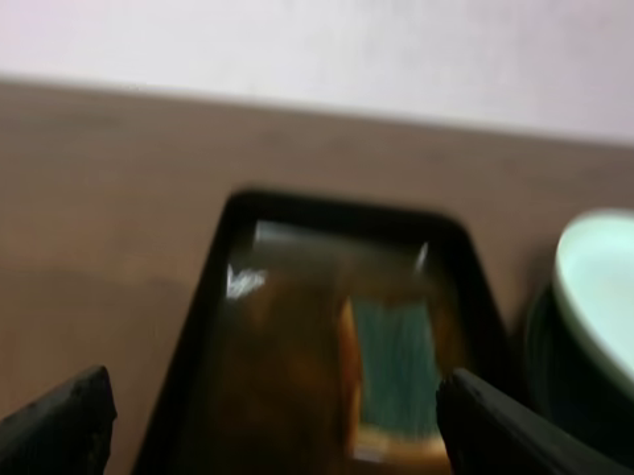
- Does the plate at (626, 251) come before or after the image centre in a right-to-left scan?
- Before.
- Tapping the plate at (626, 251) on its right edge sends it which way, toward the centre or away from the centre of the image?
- Toward the centre.
